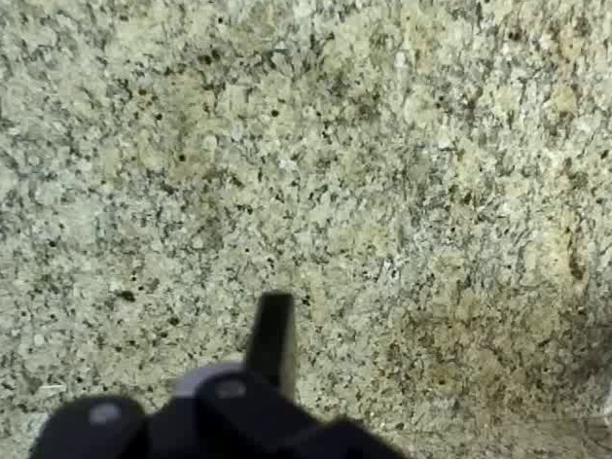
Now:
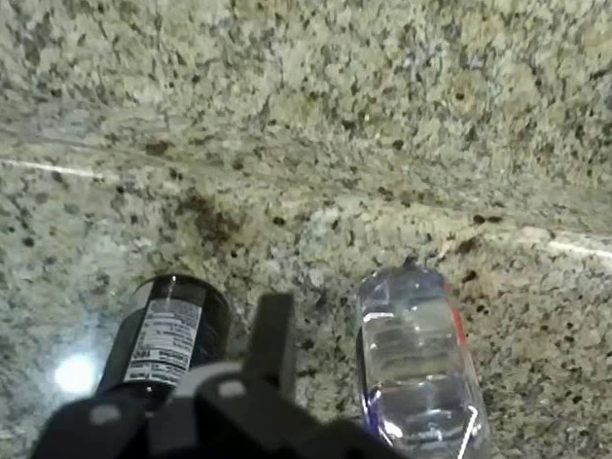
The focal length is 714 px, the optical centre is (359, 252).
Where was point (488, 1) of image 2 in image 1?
[450, 315]
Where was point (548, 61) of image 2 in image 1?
[504, 343]
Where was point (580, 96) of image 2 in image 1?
[534, 360]
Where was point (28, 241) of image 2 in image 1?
out of view
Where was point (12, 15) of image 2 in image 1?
hidden
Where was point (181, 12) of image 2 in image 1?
hidden
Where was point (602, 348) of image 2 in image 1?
out of view
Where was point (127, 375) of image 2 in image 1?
out of view
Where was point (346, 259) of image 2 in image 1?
out of view
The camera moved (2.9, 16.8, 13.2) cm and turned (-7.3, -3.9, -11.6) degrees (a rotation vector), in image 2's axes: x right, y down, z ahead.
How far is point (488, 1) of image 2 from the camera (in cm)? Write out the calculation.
Match in image 1: (450, 315)
Lens distortion: small
Corrected for the turn = (450, 315) rotated by (7.3, 3.9, 11.6) degrees = (494, 247)
Shift in y = 247 - 1 = 246 px
Pixels from centre = 247 - 252 = -5 px
Depth = (focal length * move down - pixels from centre * move ahead) / shift = (714 * 16.8 - (-5) * 13.2) / 246 = (11995.2 - (-66)) / 246 = 12061.2 / 246 = 49.0 cm
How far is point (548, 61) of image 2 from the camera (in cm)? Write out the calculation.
Match in image 1: (504, 343)
Lens distortion: small
Corrected for the turn = (504, 343) rotated by (7.3, 3.9, 11.6) degrees = (541, 285)
Shift in y = 285 - 61 = 224 px
Pixels from centre = 285 - 252 = 33 px
Depth = (focal length * move down - pixels from centre * move ahead) / shift = (714 * 16.8 - 33 * 13.2) / 224 = (11995.2 - 435.6) / 224 = 11559.6 / 224 = 51.6 cm
